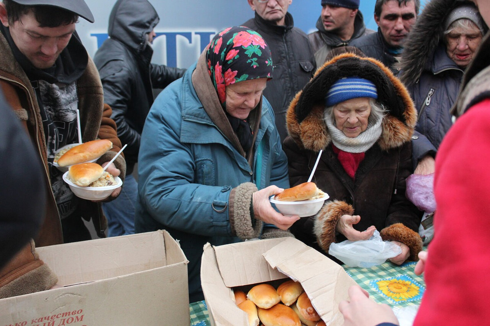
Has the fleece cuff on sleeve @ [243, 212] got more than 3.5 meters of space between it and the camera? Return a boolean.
false
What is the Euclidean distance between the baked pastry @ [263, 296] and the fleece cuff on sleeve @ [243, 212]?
0.23 meters
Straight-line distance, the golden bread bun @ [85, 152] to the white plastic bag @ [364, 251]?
0.91 meters
